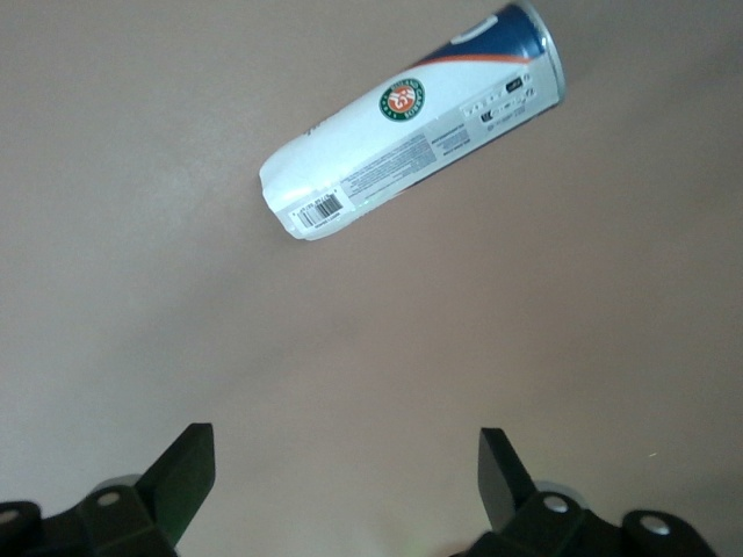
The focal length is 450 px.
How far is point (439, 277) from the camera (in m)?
0.420
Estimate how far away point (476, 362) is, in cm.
46.3
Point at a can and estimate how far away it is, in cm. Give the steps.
Pixel: (412, 122)
Opposite edges: (273, 212), (552, 42)
Span in the image = √((552 - 273)² + (212 - 42)²) = 327 px
Actual span ≈ 20.9 cm
Depth = focal length × actual span / span in the image = 450 × 20.9 / 327 = 28.8 cm
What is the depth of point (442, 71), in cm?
28.2
